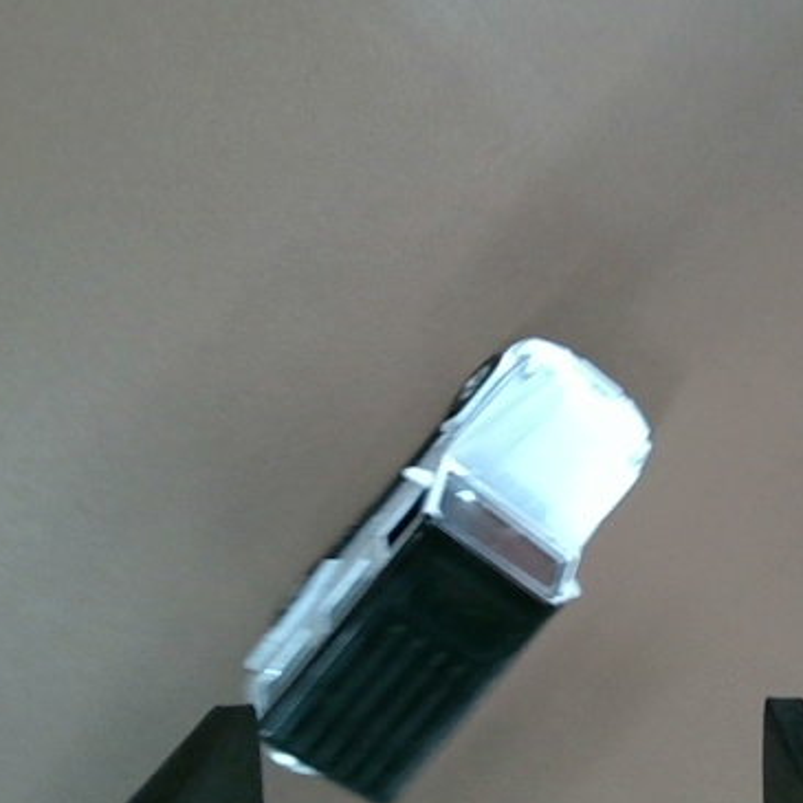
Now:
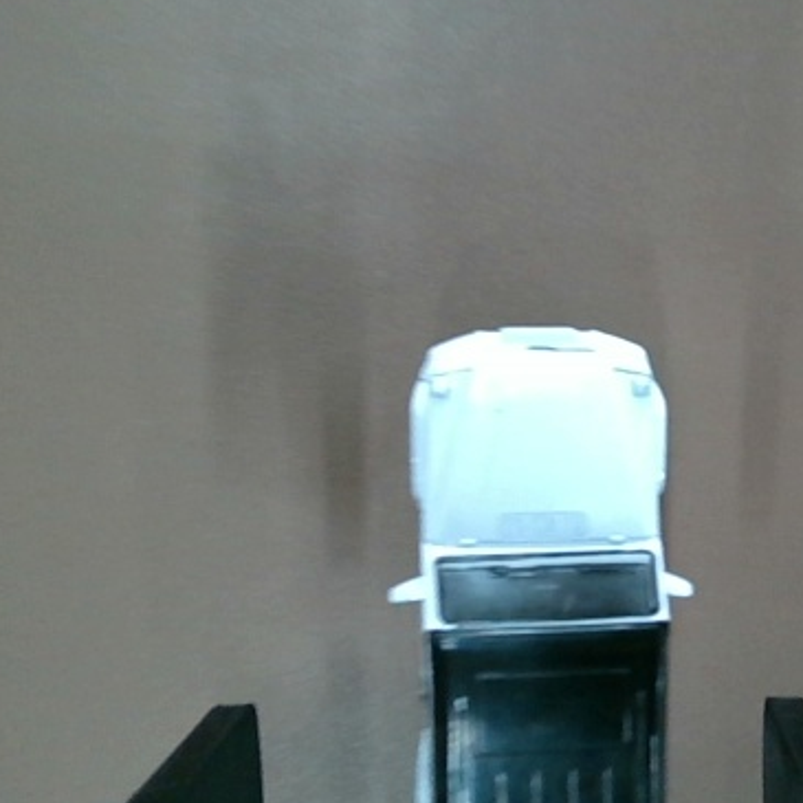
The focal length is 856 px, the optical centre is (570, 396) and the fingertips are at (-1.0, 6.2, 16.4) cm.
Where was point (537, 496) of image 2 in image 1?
[530, 477]
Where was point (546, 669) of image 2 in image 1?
[476, 576]
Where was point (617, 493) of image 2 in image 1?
[572, 508]
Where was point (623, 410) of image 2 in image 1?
[614, 458]
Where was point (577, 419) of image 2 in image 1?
[588, 445]
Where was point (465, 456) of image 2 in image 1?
[511, 422]
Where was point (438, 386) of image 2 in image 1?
[529, 367]
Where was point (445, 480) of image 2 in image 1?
[487, 428]
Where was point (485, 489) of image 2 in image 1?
[507, 451]
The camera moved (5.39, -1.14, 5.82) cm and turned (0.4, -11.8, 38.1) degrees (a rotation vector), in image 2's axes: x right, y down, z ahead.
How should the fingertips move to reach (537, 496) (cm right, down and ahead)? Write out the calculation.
Match in image 1: (530, 477)
Lens distortion: small
With the camera's turn undone = (530, 477) rotated by (-0.4, 11.8, -38.1) degrees = (757, 434)
Shift in x = 757 − 537 = 220 px
Pixels from centre = 757 − 570 = 187 px
Depth = (focal length × move right − pixels from centre × move ahead) / shift = (856 × 5.39 − 187 × 5.82) / 220 = (4613.84 − 1088.34) / 220 = 3525.5 / 220 = 16.0 cm
Right of the camera = (x − centre x) × depth / focal length = (537 − 570) × 16.0 / 856 = -0.6 cm
Down from the camera = (y − centre y) × depth / focal length = (496 − 396) × 16.0 / 856 = 1.9 cm
Offset = (right, down, depth) − fingertips = (-0.6, 1.9, 16.0) − (-1.0, 6.2, 16.4) = (0.4, -4.3, -0.4) cm
Between the fingers? no
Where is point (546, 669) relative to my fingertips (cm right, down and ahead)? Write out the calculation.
Match in image 1: (476, 576)
Lens distortion: small
With the camera's turn undone = (476, 576) rotated by (-0.4, 11.8, -38.1) degrees = (775, 547)
Shift in x = 775 − 546 = 229 px
Pixels from centre = 775 − 570 = 205 px
Depth = (focal length × move right − pixels from centre × move ahead) / shift = (856 × 5.39 − 205 × 5.82) / 229 = (4613.84 − 1193.1) / 229 = 3420.74 / 229 = 14.9 cm
Right of the camera = (x − centre x) × depth / focal length = (546 − 570) × 14.9 / 856 = -0.4 cm
Down from the camera = (y − centre y) × depth / focal length = (669 − 396) × 14.9 / 856 = 4.8 cm
Offset = (right, down, depth) − fingertips = (-0.4, 4.8, 14.9) − (-1.0, 6.2, 16.4) = (0.6, -1.4, -1.5) cm
Between the fingers? maybe
